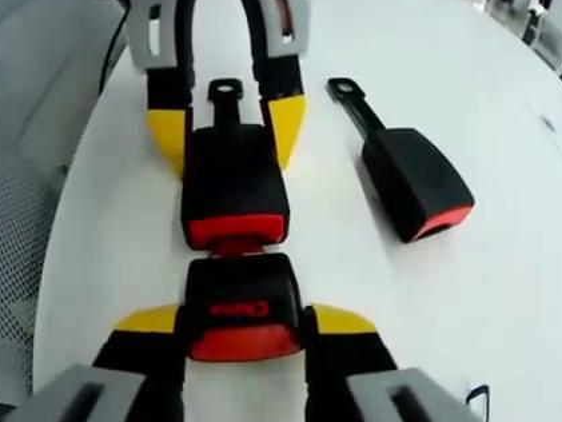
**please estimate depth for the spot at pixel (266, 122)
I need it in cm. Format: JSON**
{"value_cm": 15.0}

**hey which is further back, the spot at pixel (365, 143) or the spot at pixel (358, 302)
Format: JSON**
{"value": "spot at pixel (365, 143)"}

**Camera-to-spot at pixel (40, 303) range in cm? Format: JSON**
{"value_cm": 11.0}

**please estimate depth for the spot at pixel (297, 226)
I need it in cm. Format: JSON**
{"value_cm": 15.7}

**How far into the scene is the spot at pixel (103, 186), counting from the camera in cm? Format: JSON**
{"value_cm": 15.5}

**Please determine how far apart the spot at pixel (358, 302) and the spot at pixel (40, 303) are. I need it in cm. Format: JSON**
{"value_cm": 17.5}

